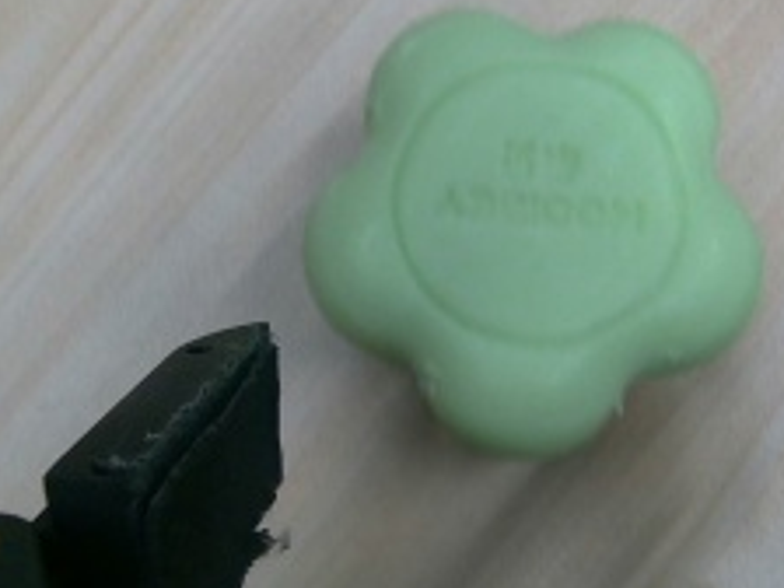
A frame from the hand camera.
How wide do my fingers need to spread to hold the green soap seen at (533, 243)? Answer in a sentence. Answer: Width-wise, the green soap seen at (533, 243) comes in at 6.1 cm.
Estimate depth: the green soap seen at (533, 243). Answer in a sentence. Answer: The green soap seen at (533, 243) is at a depth of 9.8 cm.
